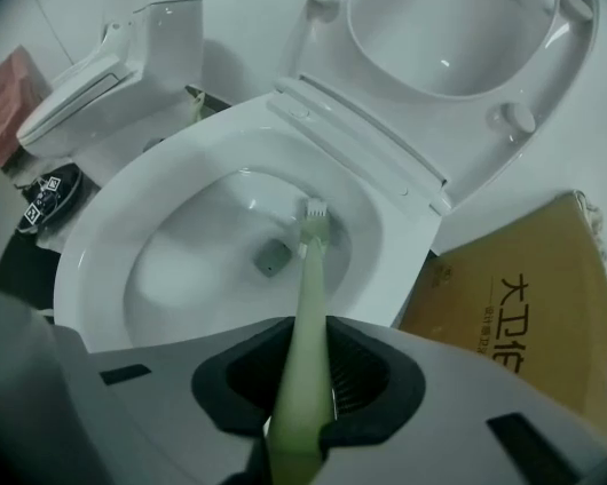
(1) is the drain at pixel (x=272, y=259) nearer to camera compared to the spot at pixel (x=385, y=304)
Return a boolean.
Solution: False
(2) Find the distance between the spot at pixel (x=300, y=104) and the camera. Answer in a sentence.
Solution: That's 22.5 centimeters.
(3) Distance from camera to the spot at pixel (x=230, y=249): does it exceed 20 centimeters? Return a boolean.
Solution: True
(4) How far from the drain at pixel (x=272, y=259) is the spot at pixel (x=241, y=198)? Tell me briefly.
Solution: 16.4 centimeters
(5) How much farther off is the spot at pixel (x=241, y=198) than the spot at pixel (x=209, y=119)? Tell me briefly.
Solution: 13.2 centimeters farther.
(6) the depth at the spot at pixel (x=352, y=236)? Tell me briefly.
Solution: Approximately 25.7 centimeters.
